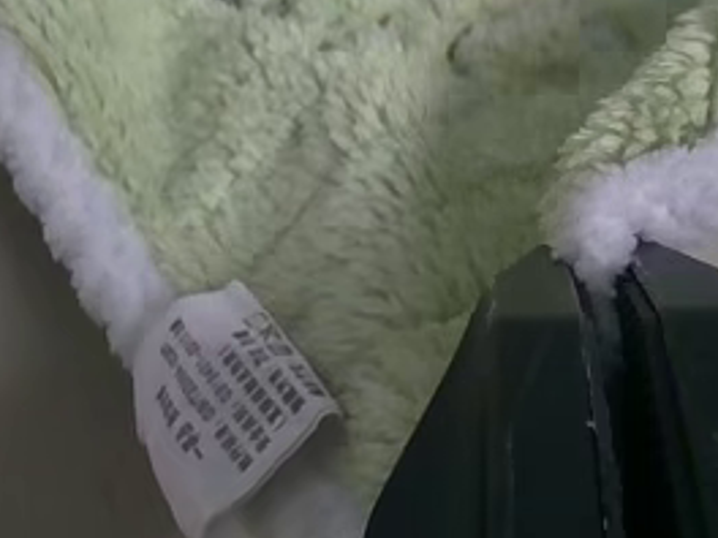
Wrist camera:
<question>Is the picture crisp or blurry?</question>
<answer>Rather blurry</answer>
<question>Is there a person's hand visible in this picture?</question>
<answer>No, there is no hand in view.</answer>
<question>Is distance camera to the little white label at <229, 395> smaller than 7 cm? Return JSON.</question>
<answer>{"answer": false}</answer>
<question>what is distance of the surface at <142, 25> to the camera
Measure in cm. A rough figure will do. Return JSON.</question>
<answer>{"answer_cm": 14}</answer>
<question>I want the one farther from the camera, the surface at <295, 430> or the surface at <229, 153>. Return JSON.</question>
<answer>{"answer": "surface at <229, 153>"}</answer>
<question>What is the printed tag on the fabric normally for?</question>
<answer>Giving product or care information</answer>
